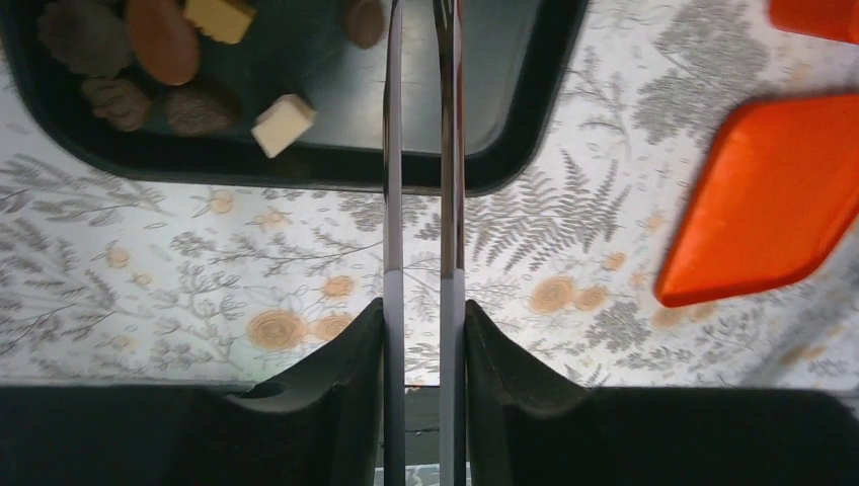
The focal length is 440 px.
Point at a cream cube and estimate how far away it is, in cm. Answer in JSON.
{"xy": [283, 124], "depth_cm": 20.4}
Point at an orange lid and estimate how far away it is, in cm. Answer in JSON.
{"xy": [770, 213], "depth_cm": 36.4}
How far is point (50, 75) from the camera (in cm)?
17.5
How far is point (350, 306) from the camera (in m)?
0.312
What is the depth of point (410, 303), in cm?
32.5
